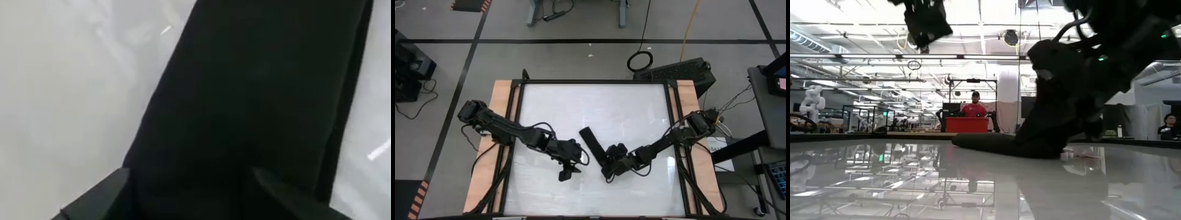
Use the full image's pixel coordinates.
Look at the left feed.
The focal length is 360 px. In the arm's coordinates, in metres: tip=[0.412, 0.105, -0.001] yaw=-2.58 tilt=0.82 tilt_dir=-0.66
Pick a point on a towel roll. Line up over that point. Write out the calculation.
Towel roll: pixel (186, 157)
Where the gripper would land: (200, 187)
Gap right in the picture ≈ -0.004 m
Gap up in the picture ≈ 0.010 m
Picture right, in the arm's axes = (cos(yaw), sin(yaw)) = (cos(-2.58), sin(-2.58)) = (-0.846, -0.533)
Picture up, in the arm's axes = (-sin(yaw), cos(yaw)) = (0.533, -0.846)
Move = gap right × picture right + gap up × picture up = -0.004 × (-0.846, -0.533) + 0.010 × (0.533, -0.846) = (0.009, -0.006) m
New position = tip + move = (0.412, 0.105) + (0.009, -0.006) = (0.421, 0.099) m
Length of the move = √(0.009² + (-0.006)²) = 0.011 m
Lined up already (within 0.02 m)? 0.011 < 0.02, so yes
